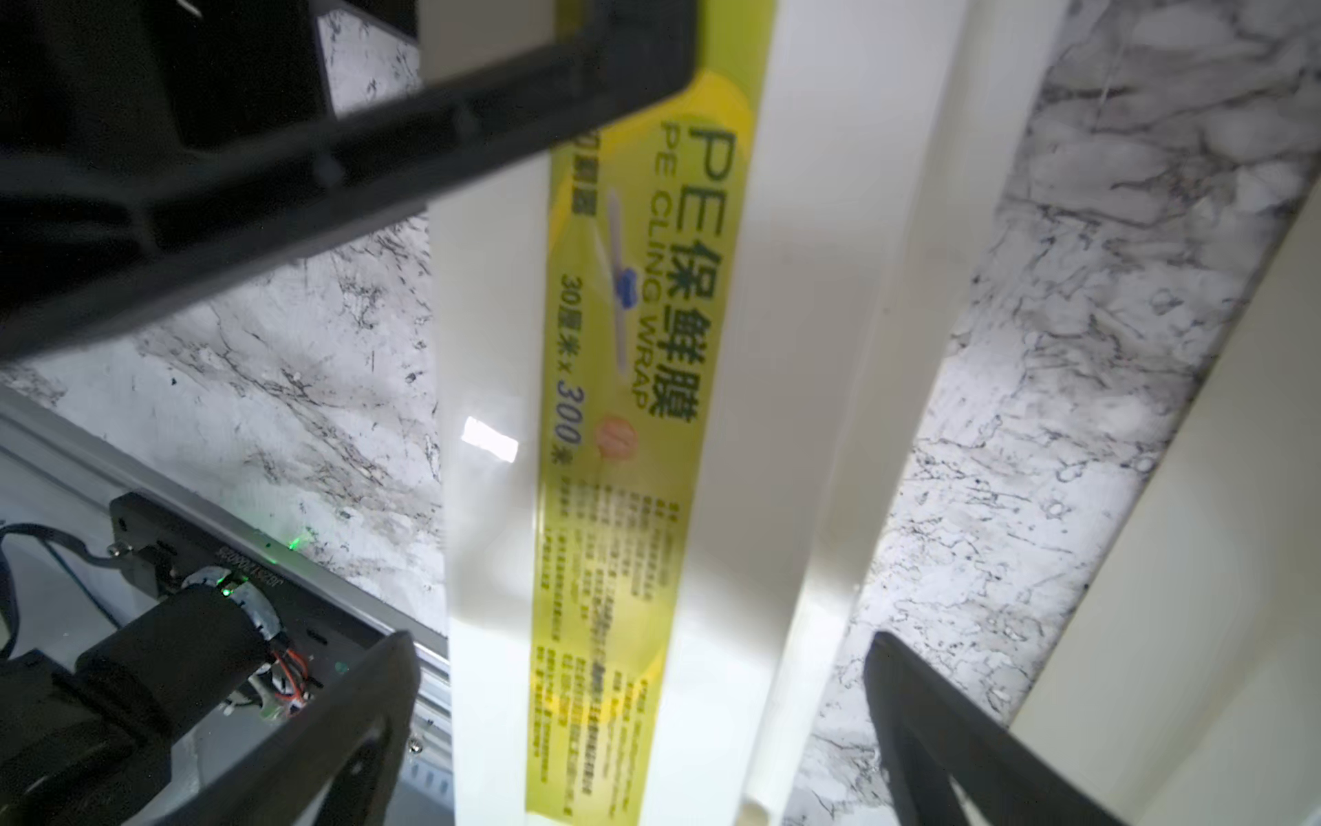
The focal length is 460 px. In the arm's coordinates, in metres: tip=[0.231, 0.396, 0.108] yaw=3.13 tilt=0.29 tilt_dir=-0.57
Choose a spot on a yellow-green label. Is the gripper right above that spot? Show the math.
Yellow-green label: pixel (649, 179)
Going straight down, the gripper lands at: (649, 668)
Gap right in the picture ≈ 0.000 m
Gap up in the picture ≈ 0.086 m
Picture right, in the arm's axes = (cos(yaw), sin(yaw)) = (cos(3.13), sin(3.13)) = (-1.000, 0.012)
Picture up, in the arm's axes = (-sin(yaw), cos(yaw)) = (-0.012, -1.000)
Move = gap right · picture right + gap up · picture up = 0.000 · (-1.000, 0.012) + 0.086 · (-0.012, -1.000) = (-0.001, -0.086) m
Goal = tip + move = (0.231, 0.396) + (-0.001, -0.086) = (0.230, 0.310) m
Length of the move = √((-0.001)² + (-0.086)²) = 0.086 m
Lined up (within 0.02 m)? 0.086 ≥ 0.02, so no
